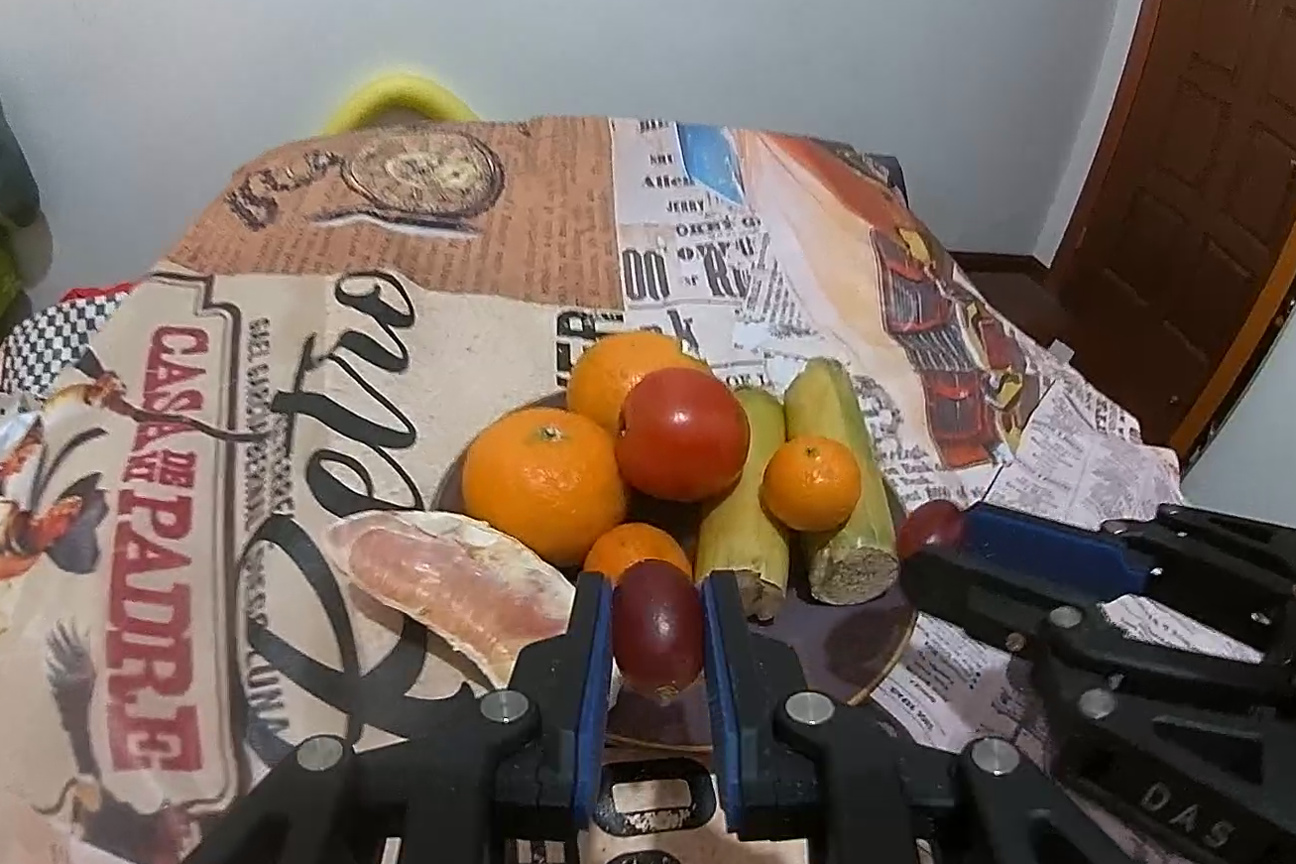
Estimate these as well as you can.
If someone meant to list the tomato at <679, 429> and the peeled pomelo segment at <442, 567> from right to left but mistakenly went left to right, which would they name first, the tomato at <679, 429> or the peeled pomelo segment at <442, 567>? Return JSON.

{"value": "the peeled pomelo segment"}

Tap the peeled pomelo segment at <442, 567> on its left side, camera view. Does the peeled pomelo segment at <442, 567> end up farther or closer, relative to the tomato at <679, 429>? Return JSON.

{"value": "closer"}

